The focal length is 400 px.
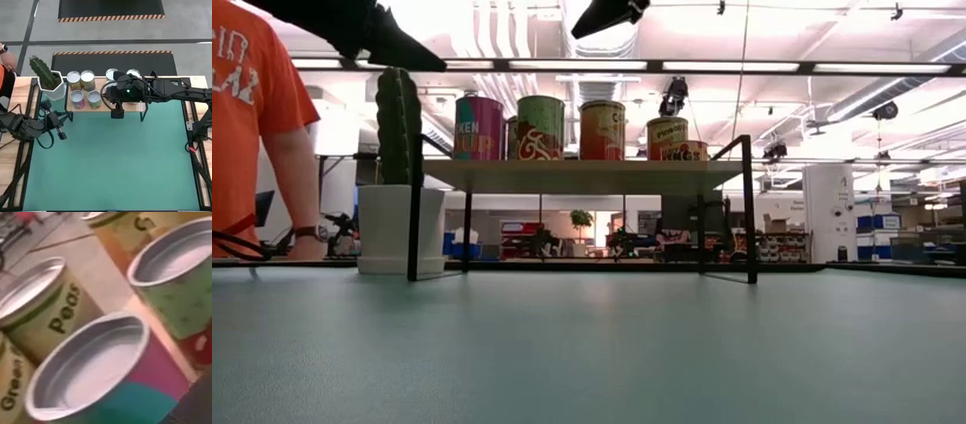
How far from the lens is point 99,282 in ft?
10.850

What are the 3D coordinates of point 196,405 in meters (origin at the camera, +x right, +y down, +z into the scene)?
(0.018, 0.017, 0.077)

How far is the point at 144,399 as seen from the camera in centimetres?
16.1

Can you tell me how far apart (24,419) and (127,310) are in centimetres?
18.2

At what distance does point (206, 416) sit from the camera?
0.072 meters

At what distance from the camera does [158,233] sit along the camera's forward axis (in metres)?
0.289

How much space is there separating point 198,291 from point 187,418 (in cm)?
13.5

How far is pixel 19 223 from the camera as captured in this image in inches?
224.77

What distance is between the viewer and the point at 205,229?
9.12 inches

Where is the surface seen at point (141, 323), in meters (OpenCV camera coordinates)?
(0.017, 0.002, 0.180)

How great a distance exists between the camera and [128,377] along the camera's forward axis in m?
0.156

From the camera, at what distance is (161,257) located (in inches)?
9.62

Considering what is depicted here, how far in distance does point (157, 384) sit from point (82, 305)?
0.118 m

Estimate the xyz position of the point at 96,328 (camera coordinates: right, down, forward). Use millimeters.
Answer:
(-3, 5, 205)

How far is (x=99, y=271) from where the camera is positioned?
3.503 meters
